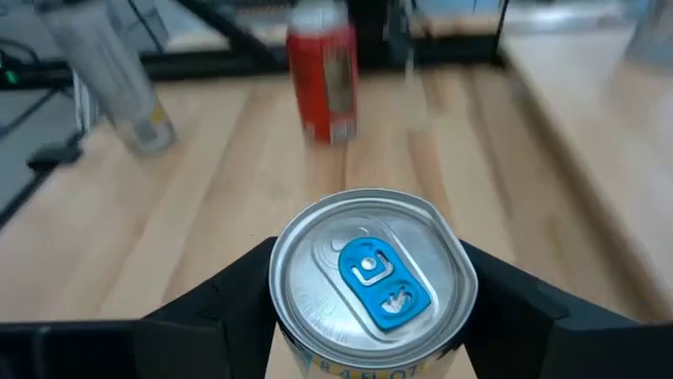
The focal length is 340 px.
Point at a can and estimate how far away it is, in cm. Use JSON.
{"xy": [321, 32], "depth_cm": 28.6}
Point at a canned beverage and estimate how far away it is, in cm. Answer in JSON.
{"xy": [372, 275], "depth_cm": 8.3}
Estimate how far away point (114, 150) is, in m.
0.41
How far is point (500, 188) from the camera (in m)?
0.31
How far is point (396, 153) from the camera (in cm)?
35.5
